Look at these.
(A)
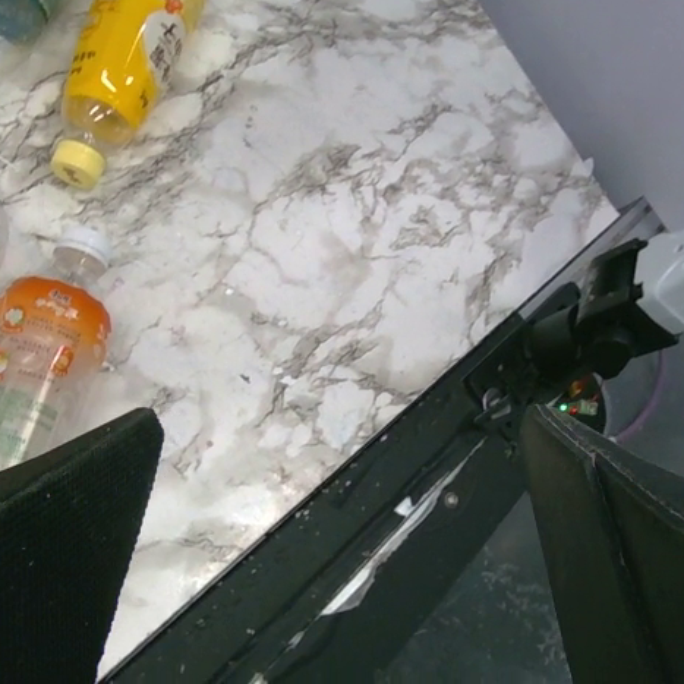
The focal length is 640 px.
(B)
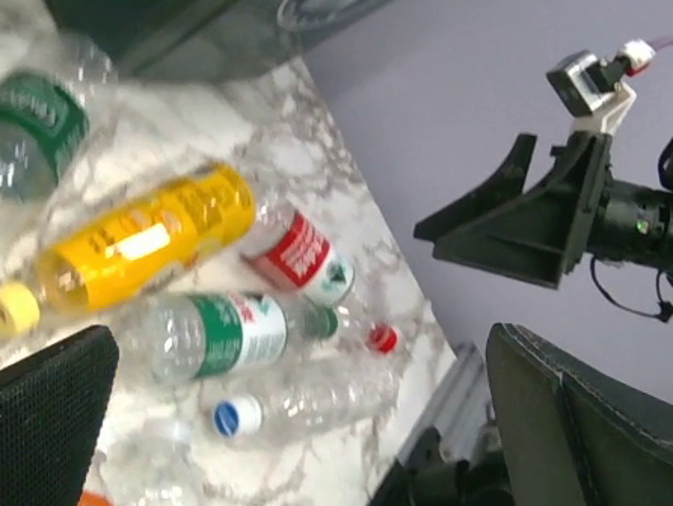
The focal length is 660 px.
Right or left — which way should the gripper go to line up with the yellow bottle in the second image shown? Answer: left
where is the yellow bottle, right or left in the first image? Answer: left
